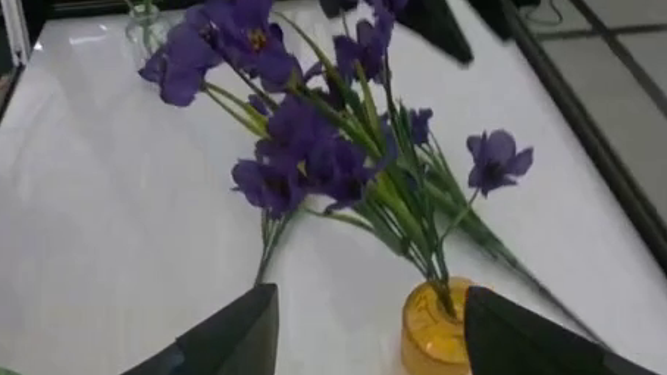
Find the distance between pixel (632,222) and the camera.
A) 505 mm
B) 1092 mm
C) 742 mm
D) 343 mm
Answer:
A)
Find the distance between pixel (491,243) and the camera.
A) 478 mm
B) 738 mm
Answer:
A)
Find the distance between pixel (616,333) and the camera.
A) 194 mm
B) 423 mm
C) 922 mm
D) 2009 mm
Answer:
B)
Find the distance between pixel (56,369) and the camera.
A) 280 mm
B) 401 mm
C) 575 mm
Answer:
B)
